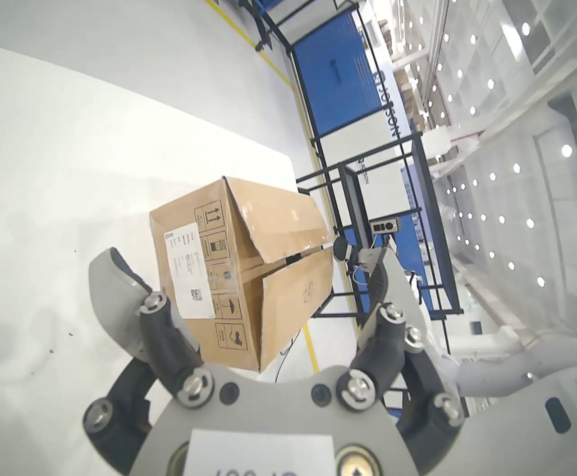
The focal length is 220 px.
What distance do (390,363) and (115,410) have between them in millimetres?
89

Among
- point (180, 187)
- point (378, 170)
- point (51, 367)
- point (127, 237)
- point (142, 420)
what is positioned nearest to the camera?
point (142, 420)

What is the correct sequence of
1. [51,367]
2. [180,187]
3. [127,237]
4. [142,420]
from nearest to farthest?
[142,420] → [51,367] → [127,237] → [180,187]

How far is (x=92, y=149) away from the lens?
28.4 centimetres

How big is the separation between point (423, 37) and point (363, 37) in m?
1.949

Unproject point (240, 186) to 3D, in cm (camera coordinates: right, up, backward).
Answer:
(-4.5, 7.0, -27.1)

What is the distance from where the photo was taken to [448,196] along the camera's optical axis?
554.4cm

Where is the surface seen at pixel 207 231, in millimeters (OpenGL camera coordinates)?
(-86, 13, -269)

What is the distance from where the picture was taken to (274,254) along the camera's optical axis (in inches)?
10.85

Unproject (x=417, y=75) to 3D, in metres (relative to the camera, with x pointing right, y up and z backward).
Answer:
(2.851, 3.344, -4.098)

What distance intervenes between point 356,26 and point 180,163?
3768mm

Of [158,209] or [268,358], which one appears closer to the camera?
[268,358]

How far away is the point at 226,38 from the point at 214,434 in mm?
2693

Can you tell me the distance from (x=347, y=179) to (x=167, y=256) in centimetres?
99.5

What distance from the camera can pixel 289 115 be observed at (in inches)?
106.23

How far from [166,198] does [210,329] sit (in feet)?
0.766

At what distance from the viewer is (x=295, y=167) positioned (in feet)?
8.175

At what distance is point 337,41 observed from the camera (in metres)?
2.821

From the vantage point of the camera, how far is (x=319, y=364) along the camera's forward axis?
2079 mm

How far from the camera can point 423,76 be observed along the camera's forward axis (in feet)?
13.479

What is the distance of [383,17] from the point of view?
312.9 cm

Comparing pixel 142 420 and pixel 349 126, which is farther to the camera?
pixel 349 126

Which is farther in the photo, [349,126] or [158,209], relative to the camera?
[349,126]
